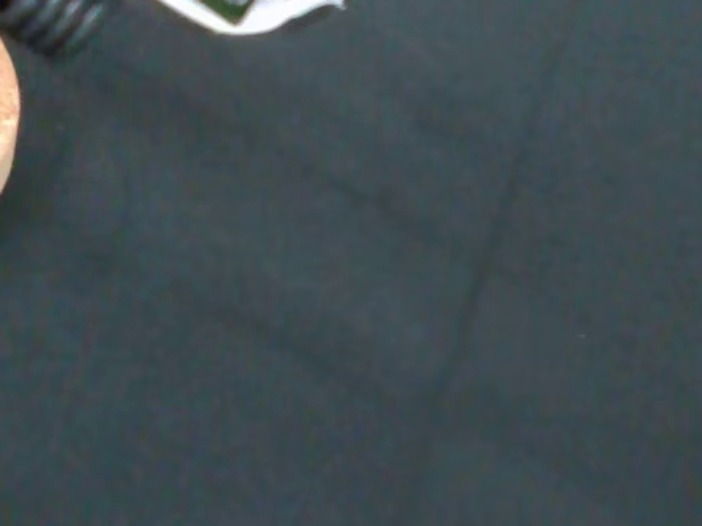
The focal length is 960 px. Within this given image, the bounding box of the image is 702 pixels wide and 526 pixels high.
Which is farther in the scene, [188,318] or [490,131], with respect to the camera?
[490,131]

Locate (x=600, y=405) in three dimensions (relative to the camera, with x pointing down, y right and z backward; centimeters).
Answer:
(5.4, 9.4, -35.9)

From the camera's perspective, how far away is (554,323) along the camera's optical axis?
1.192 feet

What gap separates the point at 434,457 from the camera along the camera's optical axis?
0.326 metres

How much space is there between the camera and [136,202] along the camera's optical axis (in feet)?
1.037

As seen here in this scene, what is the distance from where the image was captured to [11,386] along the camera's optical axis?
11.17 inches

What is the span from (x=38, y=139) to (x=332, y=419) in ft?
0.420

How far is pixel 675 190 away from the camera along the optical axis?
411 mm

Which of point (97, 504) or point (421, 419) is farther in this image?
point (421, 419)

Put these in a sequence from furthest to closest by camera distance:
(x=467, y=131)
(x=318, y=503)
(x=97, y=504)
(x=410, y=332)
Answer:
(x=467, y=131)
(x=410, y=332)
(x=318, y=503)
(x=97, y=504)

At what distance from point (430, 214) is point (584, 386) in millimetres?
87

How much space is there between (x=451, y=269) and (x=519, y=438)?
66 mm

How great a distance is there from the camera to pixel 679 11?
0.449 meters

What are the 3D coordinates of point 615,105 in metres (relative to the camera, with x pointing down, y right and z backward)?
(-0.068, 0.114, -0.413)

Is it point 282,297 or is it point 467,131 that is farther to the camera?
point 467,131

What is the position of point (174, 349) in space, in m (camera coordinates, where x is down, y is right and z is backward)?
(0.027, -0.055, -0.305)

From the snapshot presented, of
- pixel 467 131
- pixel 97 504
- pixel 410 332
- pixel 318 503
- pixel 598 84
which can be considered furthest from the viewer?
pixel 598 84

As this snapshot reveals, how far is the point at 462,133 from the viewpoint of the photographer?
1.234 ft

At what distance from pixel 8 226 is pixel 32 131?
0.108 ft

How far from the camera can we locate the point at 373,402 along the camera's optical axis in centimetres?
32.4

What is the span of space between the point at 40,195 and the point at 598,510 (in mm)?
218

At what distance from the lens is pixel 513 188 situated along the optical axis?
37.7 cm

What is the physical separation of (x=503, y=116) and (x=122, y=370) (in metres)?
0.183
